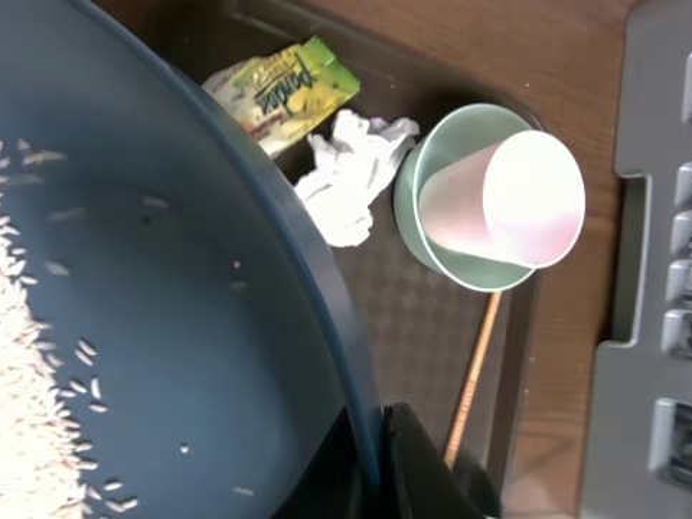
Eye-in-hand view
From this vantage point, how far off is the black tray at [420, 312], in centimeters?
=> Estimated at 33.1 centimeters.
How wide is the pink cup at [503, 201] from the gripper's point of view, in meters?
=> That'd be about 0.092 meters.
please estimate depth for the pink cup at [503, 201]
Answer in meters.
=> Approximately 0.256 meters.
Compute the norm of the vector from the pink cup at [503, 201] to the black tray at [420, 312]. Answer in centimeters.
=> I get 10.8 centimeters.
